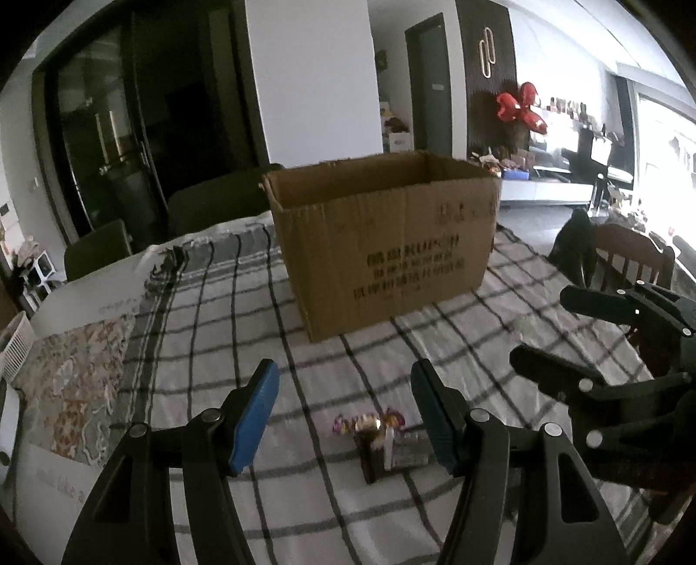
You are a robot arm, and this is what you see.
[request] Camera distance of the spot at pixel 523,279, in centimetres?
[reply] 32.5 cm
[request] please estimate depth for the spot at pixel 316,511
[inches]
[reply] 5.9 in
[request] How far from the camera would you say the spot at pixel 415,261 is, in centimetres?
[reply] 25.5 cm
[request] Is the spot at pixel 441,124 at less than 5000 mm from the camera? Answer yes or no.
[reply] yes
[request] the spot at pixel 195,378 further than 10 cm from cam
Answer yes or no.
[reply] yes
